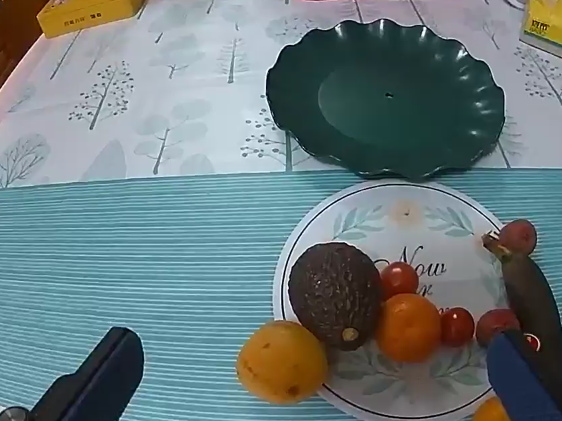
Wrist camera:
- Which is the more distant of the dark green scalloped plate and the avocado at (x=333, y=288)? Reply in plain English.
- The dark green scalloped plate sits farther back.
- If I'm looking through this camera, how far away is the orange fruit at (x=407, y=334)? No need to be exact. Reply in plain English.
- The depth is 247 millimetres.
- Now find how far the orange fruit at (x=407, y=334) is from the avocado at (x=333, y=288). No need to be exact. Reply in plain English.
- roughly 57 millimetres
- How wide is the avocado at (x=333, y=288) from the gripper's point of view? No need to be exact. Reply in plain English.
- 57 millimetres wide.
